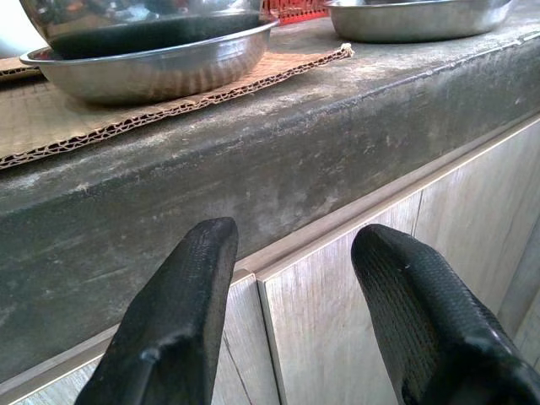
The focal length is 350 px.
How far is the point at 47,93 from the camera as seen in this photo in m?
0.251

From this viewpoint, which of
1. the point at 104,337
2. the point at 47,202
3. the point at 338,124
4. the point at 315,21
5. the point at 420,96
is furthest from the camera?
the point at 315,21

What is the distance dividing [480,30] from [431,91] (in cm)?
11.9

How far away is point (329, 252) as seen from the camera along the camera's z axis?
0.777ft

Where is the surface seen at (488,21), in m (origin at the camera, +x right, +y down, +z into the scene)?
(0.182, -0.152, 0.287)

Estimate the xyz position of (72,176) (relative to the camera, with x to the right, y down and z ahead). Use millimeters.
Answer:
(-81, -11, 139)

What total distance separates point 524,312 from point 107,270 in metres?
0.748

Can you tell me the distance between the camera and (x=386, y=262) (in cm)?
7.9

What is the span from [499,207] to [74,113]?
0.418 metres

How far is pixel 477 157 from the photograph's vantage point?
11.73 inches

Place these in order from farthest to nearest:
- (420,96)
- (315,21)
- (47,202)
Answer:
1. (315,21)
2. (420,96)
3. (47,202)

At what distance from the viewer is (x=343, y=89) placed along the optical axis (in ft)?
0.656

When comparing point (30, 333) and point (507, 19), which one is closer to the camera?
point (30, 333)

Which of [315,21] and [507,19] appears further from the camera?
[315,21]

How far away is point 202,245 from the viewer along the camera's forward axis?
0.267ft

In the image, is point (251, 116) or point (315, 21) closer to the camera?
point (251, 116)

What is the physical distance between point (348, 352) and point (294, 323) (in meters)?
0.105

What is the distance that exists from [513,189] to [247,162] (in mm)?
355

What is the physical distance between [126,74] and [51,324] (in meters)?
0.121

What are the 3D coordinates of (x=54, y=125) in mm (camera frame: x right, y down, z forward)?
(-113, -40, 179)

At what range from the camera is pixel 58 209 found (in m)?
0.133

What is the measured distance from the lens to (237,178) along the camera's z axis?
17.1 cm

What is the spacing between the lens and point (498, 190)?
0.359 m
